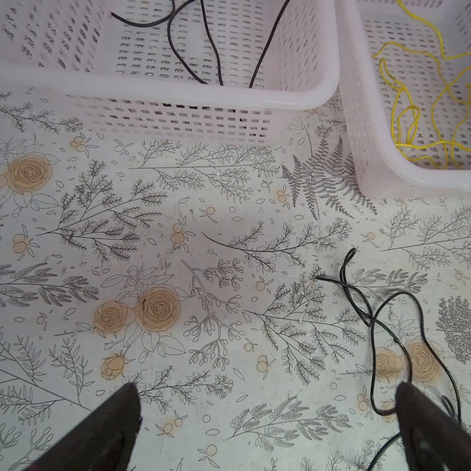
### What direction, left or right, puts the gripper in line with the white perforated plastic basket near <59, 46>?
Left!

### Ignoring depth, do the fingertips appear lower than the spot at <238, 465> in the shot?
No.

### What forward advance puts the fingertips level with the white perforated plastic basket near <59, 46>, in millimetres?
234 millimetres.

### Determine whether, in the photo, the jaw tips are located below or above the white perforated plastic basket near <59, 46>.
Below.

